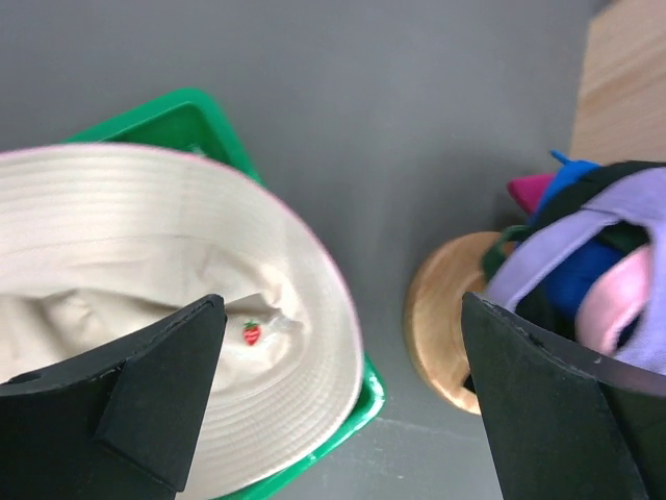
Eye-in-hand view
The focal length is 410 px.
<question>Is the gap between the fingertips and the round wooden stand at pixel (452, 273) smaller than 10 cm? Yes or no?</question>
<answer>no</answer>
